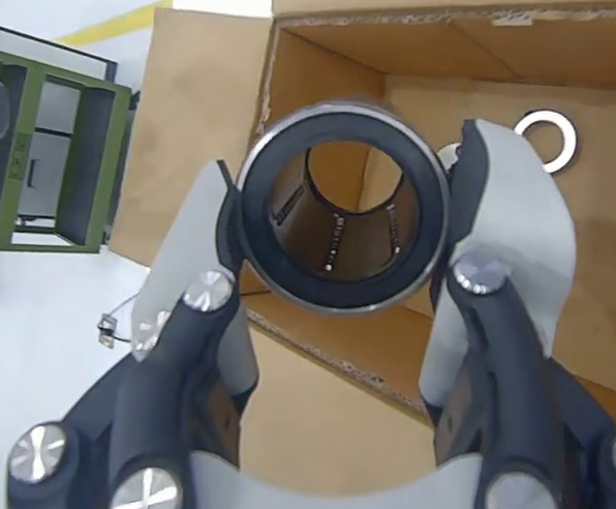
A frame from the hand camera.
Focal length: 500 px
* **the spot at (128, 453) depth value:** 0.072 m
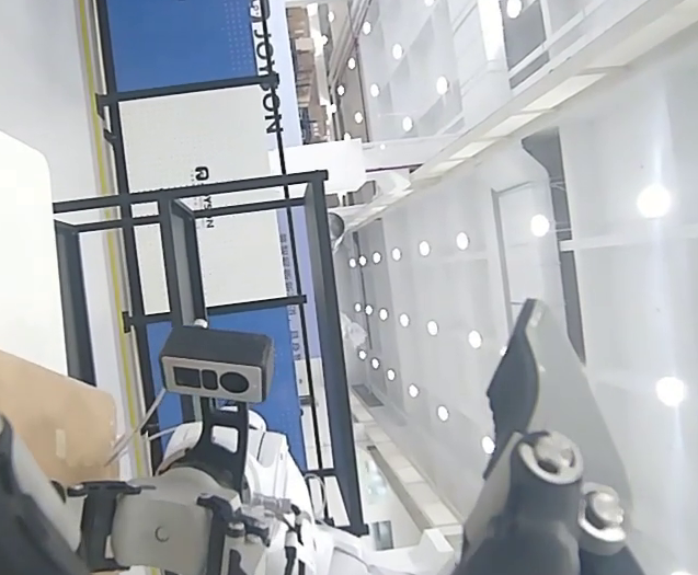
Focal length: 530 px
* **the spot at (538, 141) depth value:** 5.308 m
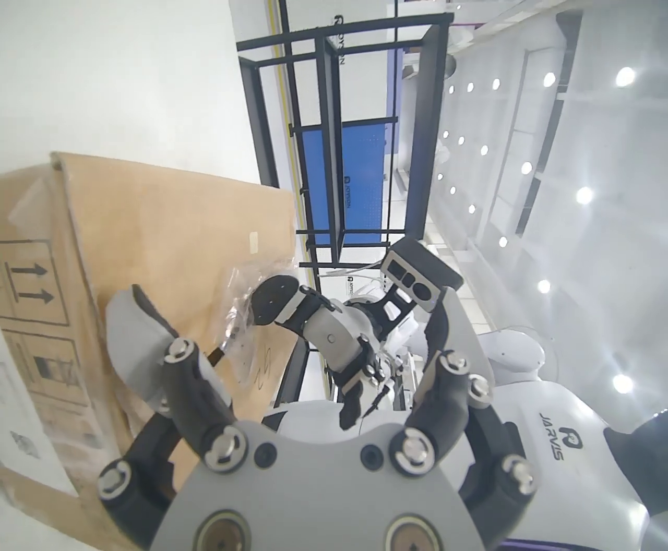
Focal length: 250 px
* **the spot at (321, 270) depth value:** 3.639 m
